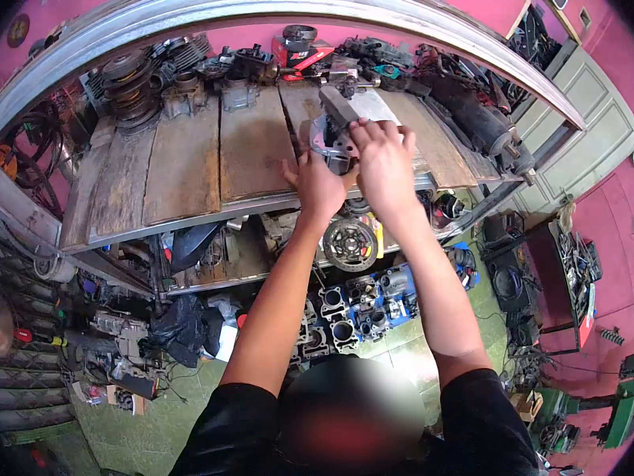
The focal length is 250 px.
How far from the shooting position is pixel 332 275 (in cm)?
138.3

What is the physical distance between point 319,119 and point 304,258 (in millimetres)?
267

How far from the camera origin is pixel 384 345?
1.42m

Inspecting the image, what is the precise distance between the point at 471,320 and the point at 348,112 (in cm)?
38.7

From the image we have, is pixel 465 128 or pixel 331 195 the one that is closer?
pixel 331 195

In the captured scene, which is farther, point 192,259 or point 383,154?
point 192,259

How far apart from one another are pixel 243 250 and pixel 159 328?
61.1cm

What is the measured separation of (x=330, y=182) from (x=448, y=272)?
0.24 m

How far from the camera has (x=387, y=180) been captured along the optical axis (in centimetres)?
30.0

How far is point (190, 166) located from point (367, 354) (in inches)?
55.77

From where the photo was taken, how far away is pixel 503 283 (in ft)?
5.13

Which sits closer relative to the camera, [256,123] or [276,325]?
[276,325]

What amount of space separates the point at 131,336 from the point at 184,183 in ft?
3.29

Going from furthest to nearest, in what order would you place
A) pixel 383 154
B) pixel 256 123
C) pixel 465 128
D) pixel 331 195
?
pixel 465 128 → pixel 256 123 → pixel 331 195 → pixel 383 154

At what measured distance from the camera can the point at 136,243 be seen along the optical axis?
0.96 metres

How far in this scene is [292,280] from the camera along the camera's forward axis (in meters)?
0.36

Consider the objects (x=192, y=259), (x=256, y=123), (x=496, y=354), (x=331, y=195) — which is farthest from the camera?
(x=496, y=354)

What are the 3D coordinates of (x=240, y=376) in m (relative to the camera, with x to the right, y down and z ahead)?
(-0.101, 0.184, 0.278)

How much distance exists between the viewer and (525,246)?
1438mm

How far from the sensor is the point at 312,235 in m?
0.40

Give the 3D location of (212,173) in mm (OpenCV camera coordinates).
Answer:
(-219, -137, 469)

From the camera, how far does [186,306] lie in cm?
105.9

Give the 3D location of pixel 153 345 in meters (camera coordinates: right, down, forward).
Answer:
(-0.853, 0.560, 0.977)
